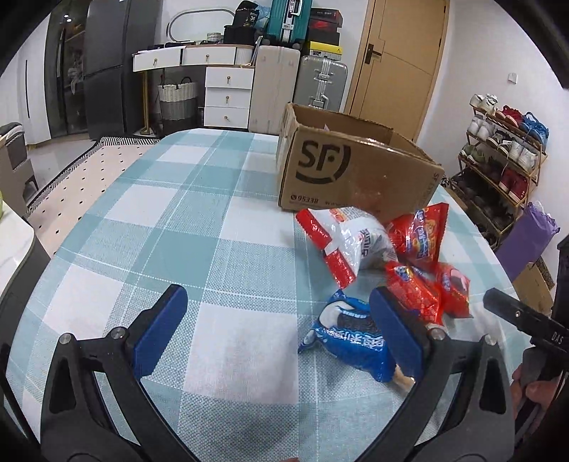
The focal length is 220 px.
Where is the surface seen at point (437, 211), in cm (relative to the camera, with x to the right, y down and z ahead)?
(21.1, -1.5, 23.5)

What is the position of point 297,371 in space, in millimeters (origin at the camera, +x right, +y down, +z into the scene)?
(15, 122, 150)

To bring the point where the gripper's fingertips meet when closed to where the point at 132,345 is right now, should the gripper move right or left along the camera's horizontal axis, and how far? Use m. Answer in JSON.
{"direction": "left", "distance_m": 0.051}

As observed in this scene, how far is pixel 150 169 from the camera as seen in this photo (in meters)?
0.35

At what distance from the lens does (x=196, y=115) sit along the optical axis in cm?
182.5

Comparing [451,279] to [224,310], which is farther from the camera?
[451,279]

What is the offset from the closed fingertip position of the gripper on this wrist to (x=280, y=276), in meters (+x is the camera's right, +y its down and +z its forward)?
(0.002, 0.021, 0.095)

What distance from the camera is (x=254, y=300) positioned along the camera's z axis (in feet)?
0.65

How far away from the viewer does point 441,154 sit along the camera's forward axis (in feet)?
6.81

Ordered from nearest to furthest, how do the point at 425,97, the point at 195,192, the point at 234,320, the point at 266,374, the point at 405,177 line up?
1. the point at 266,374
2. the point at 234,320
3. the point at 405,177
4. the point at 195,192
5. the point at 425,97

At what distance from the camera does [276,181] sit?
35.1cm

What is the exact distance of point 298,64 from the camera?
1.42 m

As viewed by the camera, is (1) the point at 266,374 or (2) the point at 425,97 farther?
(2) the point at 425,97

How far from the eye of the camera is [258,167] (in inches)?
15.81

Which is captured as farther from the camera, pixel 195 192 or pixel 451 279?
pixel 195 192

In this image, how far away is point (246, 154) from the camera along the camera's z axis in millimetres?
442

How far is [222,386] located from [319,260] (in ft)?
0.56

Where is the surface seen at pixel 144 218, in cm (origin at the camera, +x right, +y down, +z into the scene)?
(-17.9, -0.7, 25.4)

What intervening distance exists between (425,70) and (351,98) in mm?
1202

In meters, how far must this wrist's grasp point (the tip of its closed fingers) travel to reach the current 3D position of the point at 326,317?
0.06

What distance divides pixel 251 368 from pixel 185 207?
22.2cm

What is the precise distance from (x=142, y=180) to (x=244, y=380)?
0.34 m

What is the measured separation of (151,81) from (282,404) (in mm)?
2640

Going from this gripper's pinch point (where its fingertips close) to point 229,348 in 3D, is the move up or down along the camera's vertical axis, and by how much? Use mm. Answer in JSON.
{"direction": "down", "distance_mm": 69}

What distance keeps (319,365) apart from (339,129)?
39.1cm

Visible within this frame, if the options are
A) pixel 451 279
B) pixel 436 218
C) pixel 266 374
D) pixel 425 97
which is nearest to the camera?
pixel 266 374

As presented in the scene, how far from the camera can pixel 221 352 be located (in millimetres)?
154
